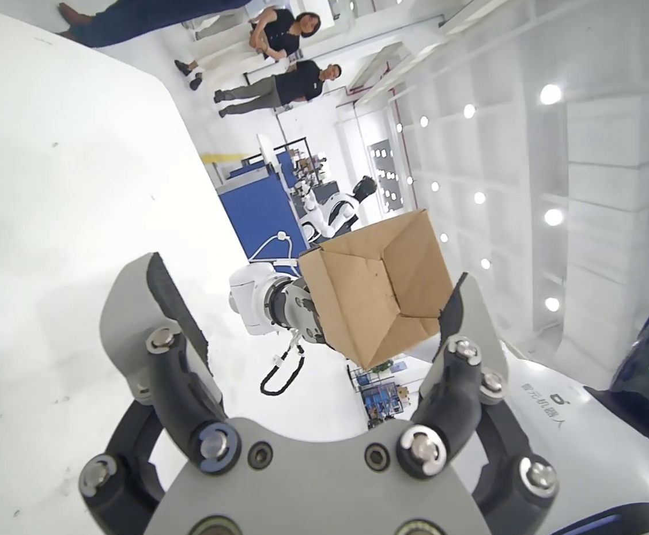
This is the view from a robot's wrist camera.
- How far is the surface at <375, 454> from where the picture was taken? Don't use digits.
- Sixty millimetres.
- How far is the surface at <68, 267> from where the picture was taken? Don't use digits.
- Two hundred fifty-two millimetres.
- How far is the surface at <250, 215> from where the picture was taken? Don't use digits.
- One thousand two hundred thirty-nine millimetres.
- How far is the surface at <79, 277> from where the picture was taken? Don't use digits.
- Two hundred sixty-one millimetres.
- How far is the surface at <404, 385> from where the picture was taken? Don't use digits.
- Six thousand eight hundred thirty-seven millimetres.
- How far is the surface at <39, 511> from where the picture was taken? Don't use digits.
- One hundred sixty-one millimetres.
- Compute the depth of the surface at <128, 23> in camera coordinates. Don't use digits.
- One thousand two hundred fifty-eight millimetres.
